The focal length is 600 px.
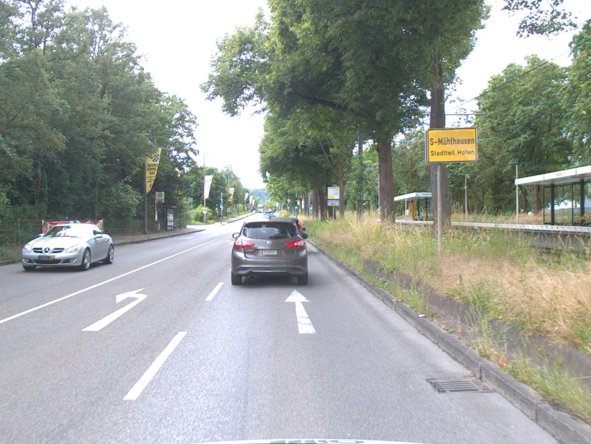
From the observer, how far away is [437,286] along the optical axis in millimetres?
9347

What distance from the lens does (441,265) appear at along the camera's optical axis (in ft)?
32.5

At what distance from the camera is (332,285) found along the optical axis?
45.1 feet

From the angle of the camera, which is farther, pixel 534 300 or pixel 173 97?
pixel 173 97

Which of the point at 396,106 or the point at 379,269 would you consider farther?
the point at 396,106

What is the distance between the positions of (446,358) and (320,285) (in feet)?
23.7

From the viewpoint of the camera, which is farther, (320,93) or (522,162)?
(522,162)

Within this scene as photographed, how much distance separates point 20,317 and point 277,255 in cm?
544

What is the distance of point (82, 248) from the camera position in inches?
680

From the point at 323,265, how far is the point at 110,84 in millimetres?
23423

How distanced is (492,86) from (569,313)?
41.3 m

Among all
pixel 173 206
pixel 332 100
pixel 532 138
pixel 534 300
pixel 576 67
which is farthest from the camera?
pixel 173 206

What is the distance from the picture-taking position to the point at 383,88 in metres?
19.4

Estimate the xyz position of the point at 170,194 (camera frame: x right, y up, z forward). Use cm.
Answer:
(-1295, 268, 6152)

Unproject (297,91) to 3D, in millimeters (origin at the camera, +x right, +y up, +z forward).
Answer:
(73, 4891, 23499)

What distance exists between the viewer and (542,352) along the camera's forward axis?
4.83 metres

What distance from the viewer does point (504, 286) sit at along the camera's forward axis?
6.62 meters

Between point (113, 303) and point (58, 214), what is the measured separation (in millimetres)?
22928

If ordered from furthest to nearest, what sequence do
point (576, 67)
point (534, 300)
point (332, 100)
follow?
point (332, 100)
point (576, 67)
point (534, 300)

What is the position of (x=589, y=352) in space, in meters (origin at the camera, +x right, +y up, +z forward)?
(2.42, -1.02, 4.96)

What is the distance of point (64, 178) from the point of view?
106 feet

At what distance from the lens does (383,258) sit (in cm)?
1418

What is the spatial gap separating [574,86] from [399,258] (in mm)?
28287
